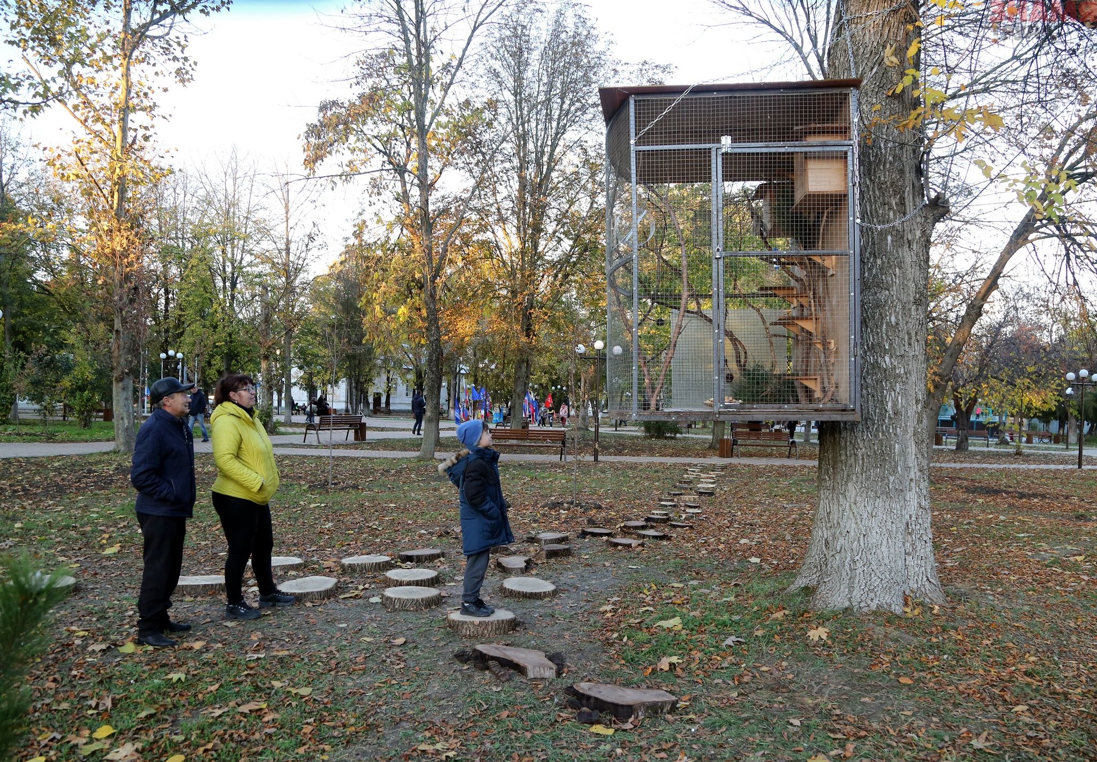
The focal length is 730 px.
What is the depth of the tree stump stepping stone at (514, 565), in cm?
679.3
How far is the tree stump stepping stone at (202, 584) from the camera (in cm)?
580.5
